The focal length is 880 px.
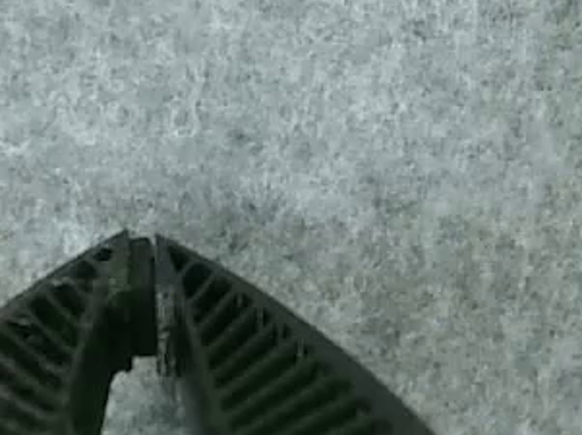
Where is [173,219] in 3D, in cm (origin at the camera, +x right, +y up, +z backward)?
(-1.9, 0.0, -14.1)

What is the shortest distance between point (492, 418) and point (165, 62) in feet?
0.261

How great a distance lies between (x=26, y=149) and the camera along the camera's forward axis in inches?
5.38

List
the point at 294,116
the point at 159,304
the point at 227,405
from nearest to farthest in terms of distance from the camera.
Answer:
the point at 227,405, the point at 159,304, the point at 294,116

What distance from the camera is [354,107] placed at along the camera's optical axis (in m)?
0.146

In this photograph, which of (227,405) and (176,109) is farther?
(176,109)

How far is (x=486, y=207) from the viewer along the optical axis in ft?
0.495

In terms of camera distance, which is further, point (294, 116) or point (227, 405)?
point (294, 116)

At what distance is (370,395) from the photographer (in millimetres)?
95

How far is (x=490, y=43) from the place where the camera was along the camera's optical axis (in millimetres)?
150

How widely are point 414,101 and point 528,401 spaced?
0.053 m

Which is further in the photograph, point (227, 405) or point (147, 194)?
point (147, 194)

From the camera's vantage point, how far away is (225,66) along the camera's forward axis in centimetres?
14.2

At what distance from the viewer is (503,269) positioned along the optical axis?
0.497 feet

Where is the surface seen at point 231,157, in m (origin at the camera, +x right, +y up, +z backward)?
(-0.010, 0.010, -0.143)

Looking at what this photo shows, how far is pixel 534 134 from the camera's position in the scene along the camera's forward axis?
0.499 ft

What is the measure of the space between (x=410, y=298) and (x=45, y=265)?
60 mm

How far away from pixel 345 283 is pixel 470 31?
1.87 inches

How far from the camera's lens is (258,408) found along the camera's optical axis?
0.096 m

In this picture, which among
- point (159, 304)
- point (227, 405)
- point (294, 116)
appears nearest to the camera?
point (227, 405)

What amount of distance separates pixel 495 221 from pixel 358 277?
25 mm

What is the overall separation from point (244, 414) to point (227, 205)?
0.173ft

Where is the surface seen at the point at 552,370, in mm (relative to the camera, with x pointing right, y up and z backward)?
(43, -25, -154)
